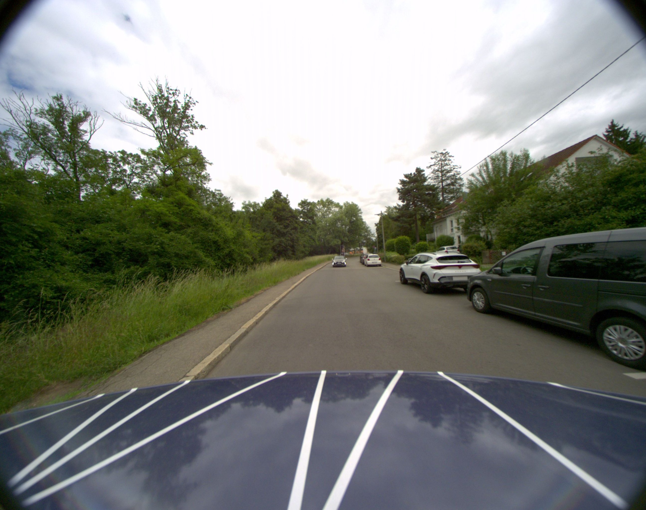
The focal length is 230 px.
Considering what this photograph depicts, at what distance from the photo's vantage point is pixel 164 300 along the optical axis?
6.02m

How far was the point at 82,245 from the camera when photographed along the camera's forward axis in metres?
8.60

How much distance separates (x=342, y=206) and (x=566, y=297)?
2861 inches

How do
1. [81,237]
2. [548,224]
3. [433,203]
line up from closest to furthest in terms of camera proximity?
1. [81,237]
2. [548,224]
3. [433,203]

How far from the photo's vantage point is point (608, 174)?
298 inches

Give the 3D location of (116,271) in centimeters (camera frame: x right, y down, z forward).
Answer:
(-773, 53, 844)

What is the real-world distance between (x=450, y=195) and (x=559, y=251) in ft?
183

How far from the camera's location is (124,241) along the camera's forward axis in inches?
358

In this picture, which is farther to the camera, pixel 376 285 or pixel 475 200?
pixel 475 200

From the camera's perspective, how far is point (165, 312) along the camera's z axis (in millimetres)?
5649

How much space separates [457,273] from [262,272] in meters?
10.1

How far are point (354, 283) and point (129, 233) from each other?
1020cm

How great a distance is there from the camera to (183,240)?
10428mm

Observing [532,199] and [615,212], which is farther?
[532,199]

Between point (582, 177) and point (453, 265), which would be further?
point (582, 177)

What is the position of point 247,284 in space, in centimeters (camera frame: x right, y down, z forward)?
(-318, 111, 935)

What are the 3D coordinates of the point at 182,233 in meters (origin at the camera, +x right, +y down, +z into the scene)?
(-8.00, -1.36, 12.79)

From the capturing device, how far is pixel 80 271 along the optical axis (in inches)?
311

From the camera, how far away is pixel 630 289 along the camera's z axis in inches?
108

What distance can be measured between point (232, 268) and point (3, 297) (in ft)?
28.0

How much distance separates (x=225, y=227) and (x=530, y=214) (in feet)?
53.0

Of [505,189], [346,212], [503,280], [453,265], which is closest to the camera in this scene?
[503,280]

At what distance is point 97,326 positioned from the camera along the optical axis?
4.44 meters
